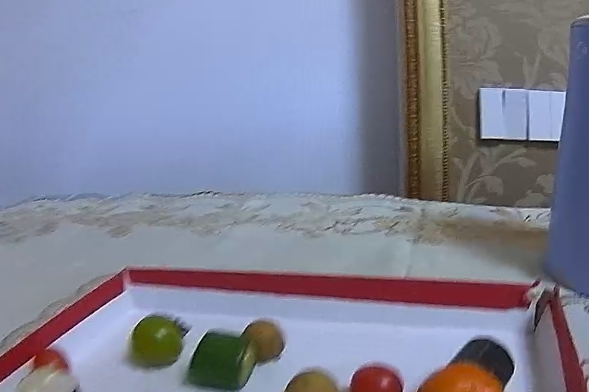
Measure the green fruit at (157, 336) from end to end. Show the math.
Real span: about 3.3 cm
Opposite edges: (151, 367), (162, 315)
Apparent span = sqrt((162 - 151)^2 + (367 - 315)^2) = 53 px
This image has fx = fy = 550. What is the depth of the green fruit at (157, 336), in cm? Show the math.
Distance = focal length * real span / apparent span = 550 * 3.3 / 53 = 34.2 cm
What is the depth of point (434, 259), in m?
0.505
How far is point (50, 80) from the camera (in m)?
1.026
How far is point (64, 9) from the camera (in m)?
0.972
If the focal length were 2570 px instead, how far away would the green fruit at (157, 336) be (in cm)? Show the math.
Distance = focal length * real span / apparent span = 2570 * 3.3 / 53 = 160.0 cm
